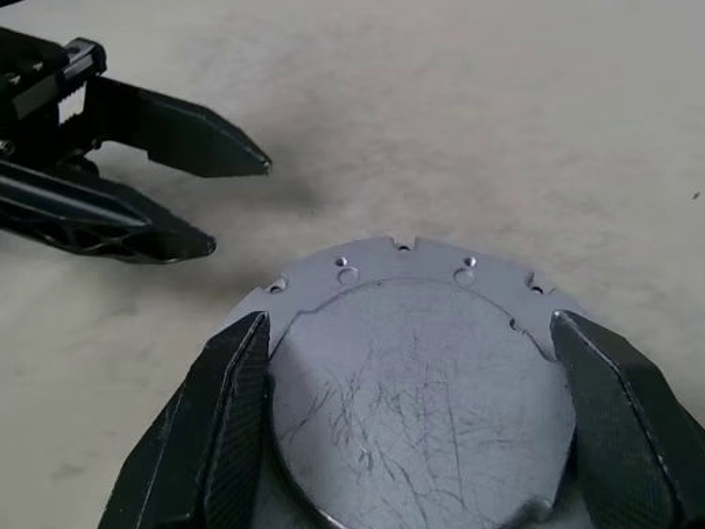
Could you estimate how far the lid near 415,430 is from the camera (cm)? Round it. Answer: Close to 9 cm.
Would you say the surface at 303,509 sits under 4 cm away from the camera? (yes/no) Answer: No
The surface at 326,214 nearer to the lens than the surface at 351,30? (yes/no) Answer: Yes
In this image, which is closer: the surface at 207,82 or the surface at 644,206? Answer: Pretty sure it's the surface at 644,206.
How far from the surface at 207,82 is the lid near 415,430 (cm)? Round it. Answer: Straight line: 24 cm.
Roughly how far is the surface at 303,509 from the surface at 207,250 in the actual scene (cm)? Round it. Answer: Straight line: 8 cm.
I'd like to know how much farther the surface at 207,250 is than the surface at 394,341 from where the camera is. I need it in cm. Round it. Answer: The surface at 207,250 is farther by 4 cm.
